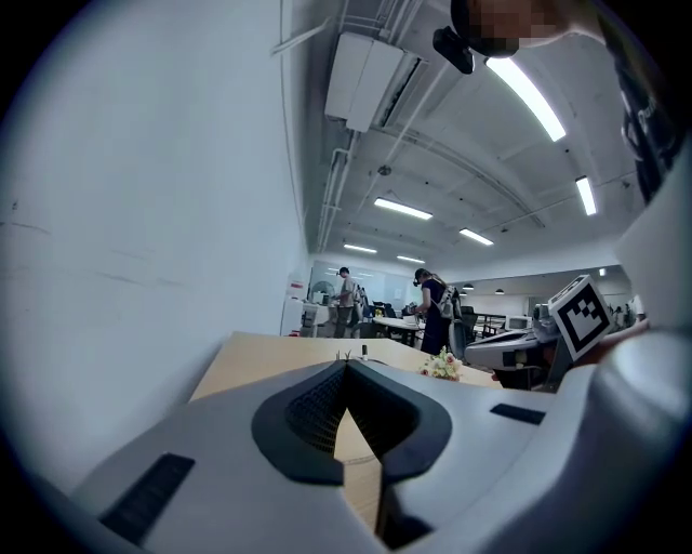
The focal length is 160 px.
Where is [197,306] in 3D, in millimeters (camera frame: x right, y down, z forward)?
(-540, 101, 470)

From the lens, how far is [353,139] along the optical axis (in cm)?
166.1

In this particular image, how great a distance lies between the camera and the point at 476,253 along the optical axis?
4.52m

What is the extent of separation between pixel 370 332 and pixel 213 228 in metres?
2.52

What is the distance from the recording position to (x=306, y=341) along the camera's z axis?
82.8cm

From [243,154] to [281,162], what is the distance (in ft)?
2.31

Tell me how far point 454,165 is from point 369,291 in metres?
3.81

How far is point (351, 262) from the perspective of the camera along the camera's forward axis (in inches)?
202.96

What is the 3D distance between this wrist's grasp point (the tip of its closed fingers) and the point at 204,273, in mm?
675

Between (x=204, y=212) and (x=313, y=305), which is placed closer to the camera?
(x=204, y=212)

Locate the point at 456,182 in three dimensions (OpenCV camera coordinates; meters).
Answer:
(2.368, -2.065, 2.772)

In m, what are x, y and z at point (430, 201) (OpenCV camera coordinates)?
(2.147, -1.951, 3.605)

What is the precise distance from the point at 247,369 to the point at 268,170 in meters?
1.18

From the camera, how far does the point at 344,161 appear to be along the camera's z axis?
2081 mm

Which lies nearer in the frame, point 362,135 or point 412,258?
point 362,135

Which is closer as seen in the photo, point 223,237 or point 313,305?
point 223,237

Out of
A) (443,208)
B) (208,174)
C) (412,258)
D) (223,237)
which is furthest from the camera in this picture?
(412,258)

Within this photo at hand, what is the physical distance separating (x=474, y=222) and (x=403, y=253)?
2.38 meters

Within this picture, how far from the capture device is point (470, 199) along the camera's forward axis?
10.209ft

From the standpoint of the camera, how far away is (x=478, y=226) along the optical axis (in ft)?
13.02

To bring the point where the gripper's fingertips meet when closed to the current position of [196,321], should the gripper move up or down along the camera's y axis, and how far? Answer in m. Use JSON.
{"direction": "down", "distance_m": 0.102}

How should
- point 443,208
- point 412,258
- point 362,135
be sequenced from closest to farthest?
point 362,135, point 443,208, point 412,258

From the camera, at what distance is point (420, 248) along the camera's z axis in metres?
5.28

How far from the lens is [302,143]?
1.60 m

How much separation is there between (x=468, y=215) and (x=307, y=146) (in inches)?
169.75

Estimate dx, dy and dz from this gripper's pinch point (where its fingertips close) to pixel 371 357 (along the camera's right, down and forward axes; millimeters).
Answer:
(113, 312, 601)

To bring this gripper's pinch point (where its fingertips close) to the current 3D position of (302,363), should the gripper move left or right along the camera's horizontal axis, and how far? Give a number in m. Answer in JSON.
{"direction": "left", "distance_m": 0.166}
